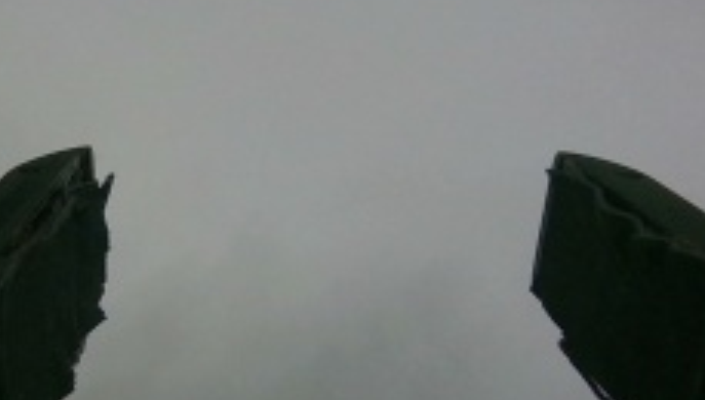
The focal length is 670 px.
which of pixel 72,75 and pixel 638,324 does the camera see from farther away Pixel 72,75.
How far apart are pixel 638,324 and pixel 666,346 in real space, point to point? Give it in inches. 0.2 in.
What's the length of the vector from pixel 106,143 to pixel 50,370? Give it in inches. 5.9 in.
